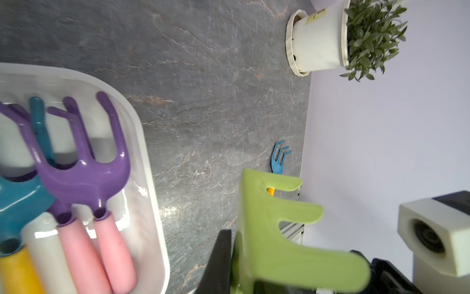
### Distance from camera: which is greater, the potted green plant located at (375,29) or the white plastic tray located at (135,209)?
potted green plant

